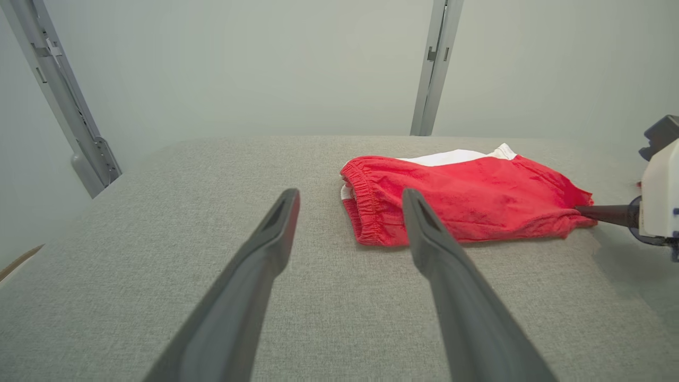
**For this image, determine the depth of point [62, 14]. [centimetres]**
~58.0 cm

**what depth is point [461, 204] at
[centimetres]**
~25.5 cm

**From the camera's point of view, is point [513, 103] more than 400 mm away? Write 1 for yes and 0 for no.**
1

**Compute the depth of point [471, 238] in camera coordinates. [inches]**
~10.3 in

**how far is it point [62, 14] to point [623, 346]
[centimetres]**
~112.9 cm

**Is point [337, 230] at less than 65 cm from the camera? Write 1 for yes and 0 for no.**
1

